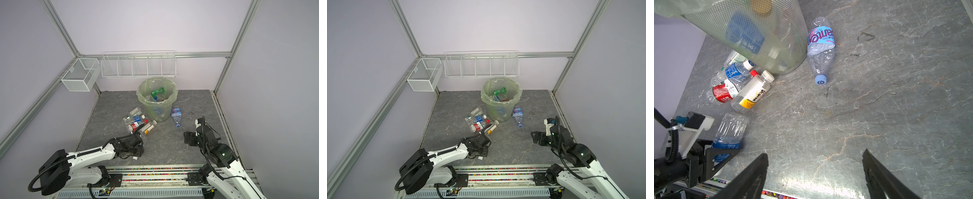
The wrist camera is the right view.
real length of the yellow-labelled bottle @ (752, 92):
6.1 inches
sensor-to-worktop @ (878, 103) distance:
10.9 inches
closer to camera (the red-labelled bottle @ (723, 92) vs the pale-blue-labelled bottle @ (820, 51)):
the pale-blue-labelled bottle
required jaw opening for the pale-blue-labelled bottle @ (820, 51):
3.2 inches
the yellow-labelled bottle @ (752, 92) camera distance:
14.0 inches
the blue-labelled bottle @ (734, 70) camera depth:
15.7 inches
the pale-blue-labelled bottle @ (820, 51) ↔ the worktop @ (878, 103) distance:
8.0 inches
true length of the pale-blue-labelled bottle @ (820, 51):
7.6 inches
